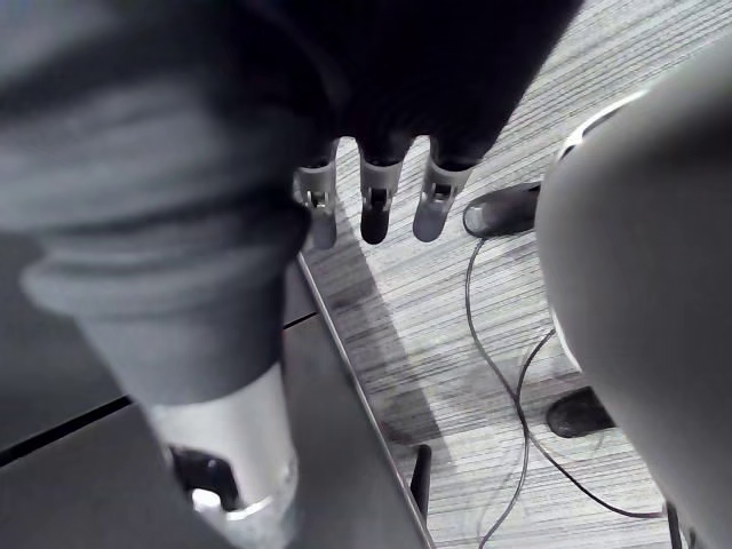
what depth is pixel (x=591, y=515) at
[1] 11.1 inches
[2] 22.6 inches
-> 2
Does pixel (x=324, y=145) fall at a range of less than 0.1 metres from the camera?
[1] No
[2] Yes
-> 2
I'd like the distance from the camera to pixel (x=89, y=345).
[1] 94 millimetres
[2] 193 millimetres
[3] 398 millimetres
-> 2
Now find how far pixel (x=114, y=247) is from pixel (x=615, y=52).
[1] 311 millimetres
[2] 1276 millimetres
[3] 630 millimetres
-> 3
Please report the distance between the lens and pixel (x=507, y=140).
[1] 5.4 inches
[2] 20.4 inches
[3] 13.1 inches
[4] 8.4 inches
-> 2
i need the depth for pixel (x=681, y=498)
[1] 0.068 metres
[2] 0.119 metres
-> 2
